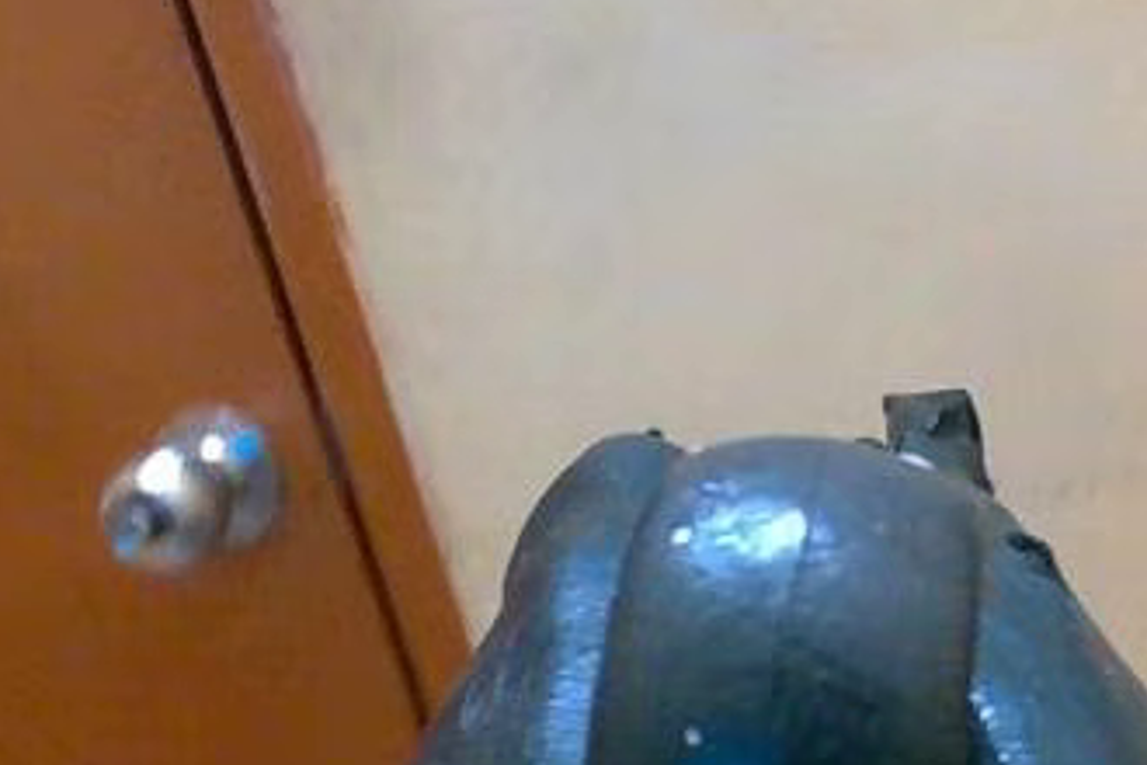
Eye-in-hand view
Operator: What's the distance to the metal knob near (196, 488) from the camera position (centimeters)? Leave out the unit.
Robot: 58.4
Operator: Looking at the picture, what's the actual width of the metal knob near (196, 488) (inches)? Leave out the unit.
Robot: 2.2
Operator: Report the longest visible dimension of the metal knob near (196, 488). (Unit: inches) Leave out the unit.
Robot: 3.1
